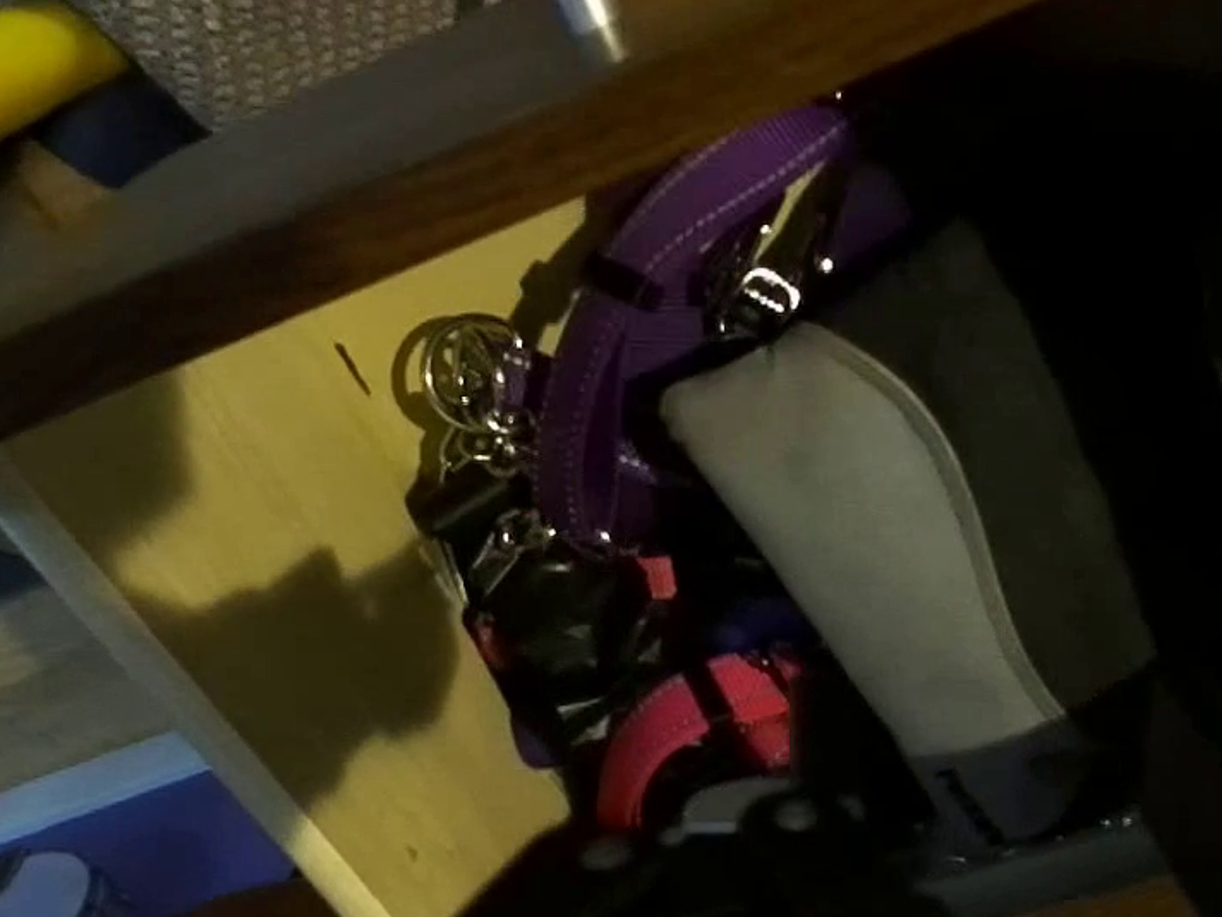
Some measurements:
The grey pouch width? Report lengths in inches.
3.6 inches
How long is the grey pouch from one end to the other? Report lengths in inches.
6.6 inches
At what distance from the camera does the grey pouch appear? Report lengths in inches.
13.7 inches
